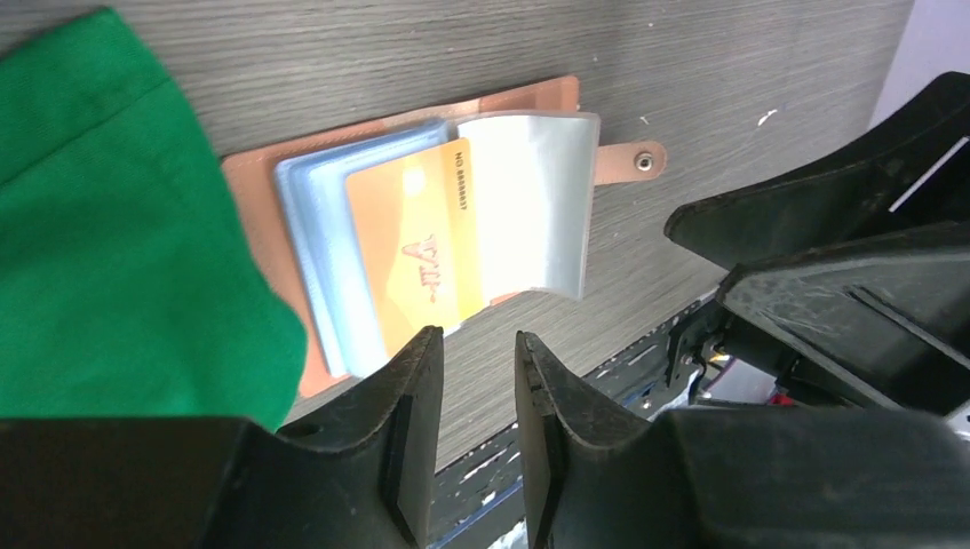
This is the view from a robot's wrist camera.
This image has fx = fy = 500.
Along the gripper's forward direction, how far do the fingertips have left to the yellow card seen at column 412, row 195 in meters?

0.065 meters along the approach axis.

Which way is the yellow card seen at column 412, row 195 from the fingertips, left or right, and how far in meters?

0.025 meters to the left or so.

